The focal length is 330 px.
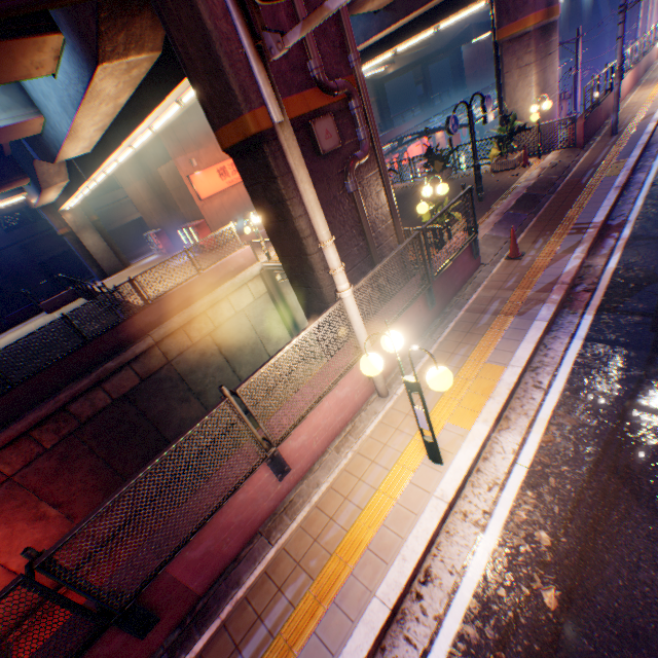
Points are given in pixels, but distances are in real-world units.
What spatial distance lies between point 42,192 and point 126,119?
1333cm

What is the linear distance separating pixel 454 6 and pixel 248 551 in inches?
819

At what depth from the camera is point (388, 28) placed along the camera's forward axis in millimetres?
15172

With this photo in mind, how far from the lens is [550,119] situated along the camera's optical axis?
15.2 metres

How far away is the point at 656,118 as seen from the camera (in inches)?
531

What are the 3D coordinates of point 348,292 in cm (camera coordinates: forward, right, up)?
(504, 29, 56)

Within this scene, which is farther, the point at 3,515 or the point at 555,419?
the point at 3,515

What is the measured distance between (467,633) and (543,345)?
470cm

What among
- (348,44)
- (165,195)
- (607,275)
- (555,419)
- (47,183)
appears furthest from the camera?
(165,195)

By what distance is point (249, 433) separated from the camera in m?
4.34

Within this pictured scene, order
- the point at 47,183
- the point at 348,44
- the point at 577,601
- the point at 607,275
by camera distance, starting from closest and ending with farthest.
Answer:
the point at 577,601 → the point at 348,44 → the point at 607,275 → the point at 47,183

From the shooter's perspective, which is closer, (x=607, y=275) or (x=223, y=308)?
(x=607, y=275)

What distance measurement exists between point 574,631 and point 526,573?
544 millimetres

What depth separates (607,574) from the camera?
11.2 ft

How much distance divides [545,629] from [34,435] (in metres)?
14.6

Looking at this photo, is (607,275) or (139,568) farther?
(607,275)

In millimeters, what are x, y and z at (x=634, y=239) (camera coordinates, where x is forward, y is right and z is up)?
(7828, 7278, 2141)

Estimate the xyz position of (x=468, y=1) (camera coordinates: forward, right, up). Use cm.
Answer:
(1395, 591, 1389)

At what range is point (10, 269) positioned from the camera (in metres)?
33.7

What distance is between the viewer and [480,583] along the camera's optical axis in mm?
3701

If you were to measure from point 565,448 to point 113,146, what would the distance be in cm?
1583

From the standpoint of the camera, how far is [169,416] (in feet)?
46.9

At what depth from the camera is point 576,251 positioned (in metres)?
7.89
